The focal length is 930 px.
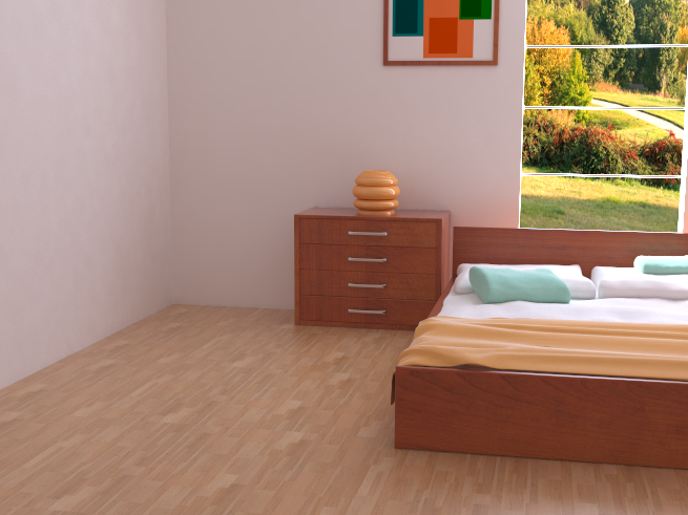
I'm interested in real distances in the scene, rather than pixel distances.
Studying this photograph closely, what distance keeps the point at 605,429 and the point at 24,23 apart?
2.92 metres

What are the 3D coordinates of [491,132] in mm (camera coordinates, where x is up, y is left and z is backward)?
(702, -826, -5212)

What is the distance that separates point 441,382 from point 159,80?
9.98 ft

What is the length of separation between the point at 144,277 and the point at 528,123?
131 inches

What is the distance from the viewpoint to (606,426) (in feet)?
10.1

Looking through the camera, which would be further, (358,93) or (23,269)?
(358,93)

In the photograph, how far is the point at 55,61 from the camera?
4.32 m

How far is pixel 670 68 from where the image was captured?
691cm

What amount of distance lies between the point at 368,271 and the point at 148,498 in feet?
7.96

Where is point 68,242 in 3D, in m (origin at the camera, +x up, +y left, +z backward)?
(0.07, 1.31, -4.50)

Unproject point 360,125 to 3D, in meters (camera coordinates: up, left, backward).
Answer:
(0.76, -0.10, -5.37)

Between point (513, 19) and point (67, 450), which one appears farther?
point (513, 19)

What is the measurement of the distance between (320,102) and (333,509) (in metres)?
3.11

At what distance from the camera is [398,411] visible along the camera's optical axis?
10.6ft

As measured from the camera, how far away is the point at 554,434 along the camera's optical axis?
3.14 metres

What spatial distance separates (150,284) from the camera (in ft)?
17.8

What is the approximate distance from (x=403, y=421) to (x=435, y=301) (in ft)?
5.96

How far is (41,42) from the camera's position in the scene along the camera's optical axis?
4.20m

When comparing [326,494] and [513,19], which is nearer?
[326,494]

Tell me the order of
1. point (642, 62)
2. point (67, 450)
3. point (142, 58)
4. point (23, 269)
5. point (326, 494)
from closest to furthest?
point (326, 494)
point (67, 450)
point (23, 269)
point (142, 58)
point (642, 62)

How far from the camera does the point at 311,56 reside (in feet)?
17.6

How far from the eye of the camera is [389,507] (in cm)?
278

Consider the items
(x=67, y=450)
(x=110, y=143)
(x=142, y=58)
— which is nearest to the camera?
(x=67, y=450)
